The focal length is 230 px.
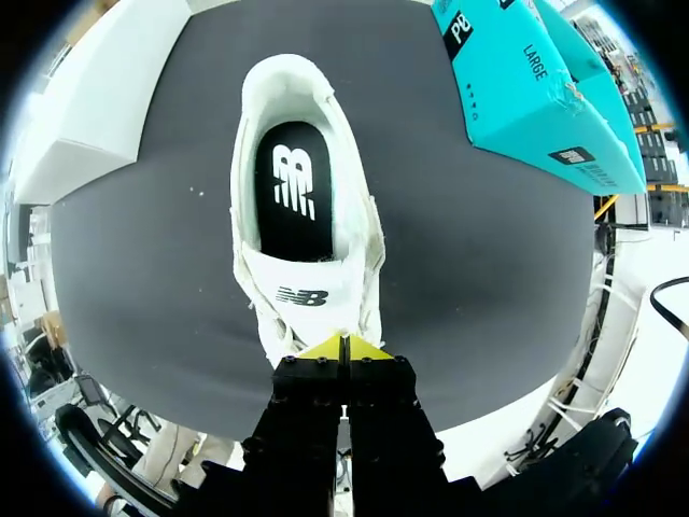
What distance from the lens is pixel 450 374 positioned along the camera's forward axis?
0.791 ft

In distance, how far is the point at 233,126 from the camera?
19.0 cm

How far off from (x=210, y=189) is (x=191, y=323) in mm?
150

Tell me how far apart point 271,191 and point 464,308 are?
0.232 m

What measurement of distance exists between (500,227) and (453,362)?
17.4cm

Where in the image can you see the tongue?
(313,296)

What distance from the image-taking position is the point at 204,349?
0.210 metres

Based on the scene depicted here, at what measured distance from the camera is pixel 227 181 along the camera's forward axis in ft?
0.642

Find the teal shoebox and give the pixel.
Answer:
(528,87)

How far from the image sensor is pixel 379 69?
19.6 centimetres

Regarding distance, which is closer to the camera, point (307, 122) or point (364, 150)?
point (307, 122)

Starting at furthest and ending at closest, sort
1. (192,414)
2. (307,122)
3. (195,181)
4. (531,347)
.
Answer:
(531,347)
(192,414)
(195,181)
(307,122)

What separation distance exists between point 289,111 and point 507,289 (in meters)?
0.301

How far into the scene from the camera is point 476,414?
0.855 feet

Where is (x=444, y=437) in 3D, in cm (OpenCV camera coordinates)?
(15.8, 29.7, 25.3)

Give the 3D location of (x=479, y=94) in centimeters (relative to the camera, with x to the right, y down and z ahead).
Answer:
(14.3, -17.2, 16.9)

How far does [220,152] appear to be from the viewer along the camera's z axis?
19.1 centimetres

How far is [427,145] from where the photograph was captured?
210mm
